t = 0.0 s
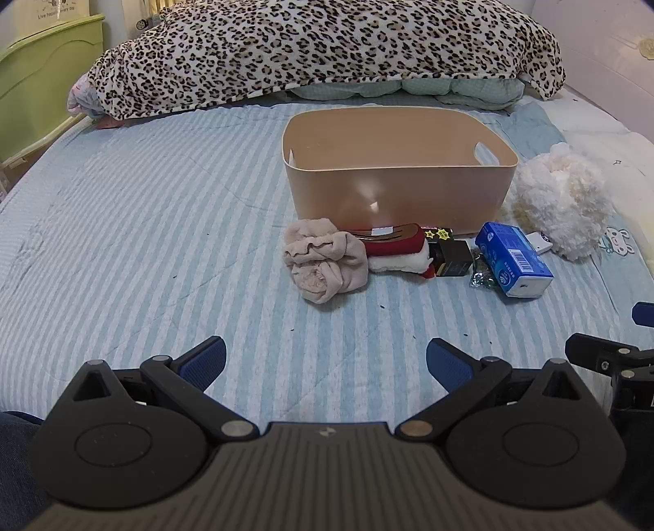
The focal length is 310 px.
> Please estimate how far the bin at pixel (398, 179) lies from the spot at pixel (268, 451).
roughly 27.8cm
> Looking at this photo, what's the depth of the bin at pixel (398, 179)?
roughly 28.9cm
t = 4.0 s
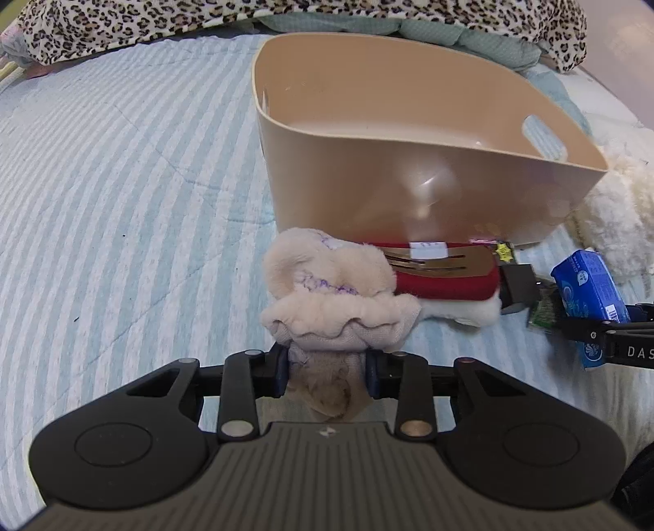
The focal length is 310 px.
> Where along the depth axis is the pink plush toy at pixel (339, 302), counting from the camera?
roughly 11.2cm
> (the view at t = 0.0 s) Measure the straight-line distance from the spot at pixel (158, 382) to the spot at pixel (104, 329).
roughly 31.2cm
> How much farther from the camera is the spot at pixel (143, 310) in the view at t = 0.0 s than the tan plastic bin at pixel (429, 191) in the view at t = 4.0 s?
15.2cm
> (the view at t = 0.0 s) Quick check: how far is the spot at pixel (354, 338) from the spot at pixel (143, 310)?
roughly 24.6cm
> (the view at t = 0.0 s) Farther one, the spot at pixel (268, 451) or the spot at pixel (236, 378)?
the spot at pixel (236, 378)
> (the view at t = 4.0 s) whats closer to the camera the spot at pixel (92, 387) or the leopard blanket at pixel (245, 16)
the spot at pixel (92, 387)
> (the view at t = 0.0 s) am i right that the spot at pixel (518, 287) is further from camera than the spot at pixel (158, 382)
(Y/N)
Y
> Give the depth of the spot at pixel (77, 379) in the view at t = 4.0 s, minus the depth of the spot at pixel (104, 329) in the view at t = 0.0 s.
-14.7cm
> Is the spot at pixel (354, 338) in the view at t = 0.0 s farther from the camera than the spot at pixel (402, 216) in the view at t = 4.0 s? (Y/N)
Y
